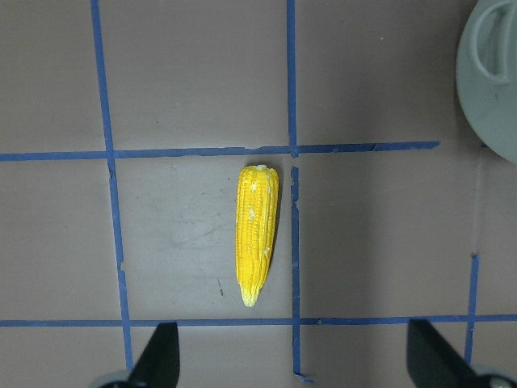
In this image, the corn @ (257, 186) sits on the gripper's left.
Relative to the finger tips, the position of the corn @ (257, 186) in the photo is higher.
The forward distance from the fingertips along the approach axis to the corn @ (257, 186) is 283 mm.
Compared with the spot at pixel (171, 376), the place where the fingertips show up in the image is higher.
